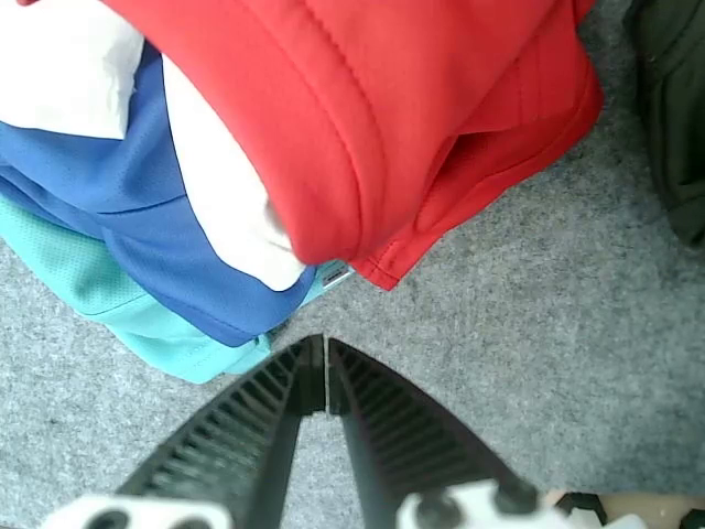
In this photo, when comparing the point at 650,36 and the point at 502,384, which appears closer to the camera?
the point at 650,36

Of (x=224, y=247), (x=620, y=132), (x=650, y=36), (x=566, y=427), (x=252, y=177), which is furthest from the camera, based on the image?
(x=566, y=427)

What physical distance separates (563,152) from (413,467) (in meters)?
0.165

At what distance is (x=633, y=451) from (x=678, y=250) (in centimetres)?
9.3

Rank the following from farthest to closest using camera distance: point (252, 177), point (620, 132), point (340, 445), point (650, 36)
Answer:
point (340, 445) → point (620, 132) → point (650, 36) → point (252, 177)

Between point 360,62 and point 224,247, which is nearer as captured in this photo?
point 360,62

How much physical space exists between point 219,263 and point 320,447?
4.91 inches

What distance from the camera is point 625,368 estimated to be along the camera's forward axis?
0.731 ft

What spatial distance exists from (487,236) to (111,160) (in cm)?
15.3

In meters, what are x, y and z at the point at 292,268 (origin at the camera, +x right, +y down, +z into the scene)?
(-0.020, 0.001, 0.168)

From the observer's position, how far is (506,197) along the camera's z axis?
0.219 meters

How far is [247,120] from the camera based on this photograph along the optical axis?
0.093 metres

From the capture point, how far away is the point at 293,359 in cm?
11.8

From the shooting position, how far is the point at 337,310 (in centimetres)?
24.3

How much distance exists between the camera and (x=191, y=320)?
0.201m

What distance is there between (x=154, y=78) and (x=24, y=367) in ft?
0.706

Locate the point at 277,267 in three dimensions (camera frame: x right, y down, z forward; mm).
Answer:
(-25, 1, 165)

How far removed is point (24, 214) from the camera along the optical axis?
7.22 inches

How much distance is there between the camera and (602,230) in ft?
0.704

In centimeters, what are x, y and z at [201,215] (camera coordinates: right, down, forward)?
(-4.1, -1.4, 13.7)

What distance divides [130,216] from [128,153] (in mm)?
24

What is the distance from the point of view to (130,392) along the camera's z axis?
274mm
